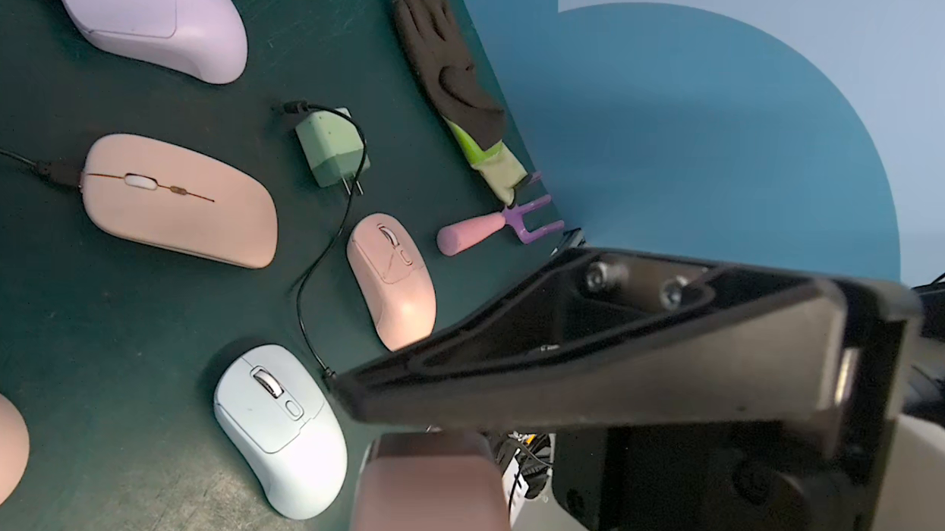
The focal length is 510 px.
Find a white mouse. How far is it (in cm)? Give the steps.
Pixel: (275, 416)
Endpoints: (239, 358), (331, 502)
Size in pixels = sqrt((331 - 239)**2 + (502 - 358)**2) = 171 px
True size ~ 10.2 cm
Distance from the camera = focal length * true size / size in pixels = 510 * 10.2 / 171 = 30.4 cm
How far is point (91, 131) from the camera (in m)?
0.275
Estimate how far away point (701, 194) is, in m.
0.622
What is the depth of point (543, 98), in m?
0.646
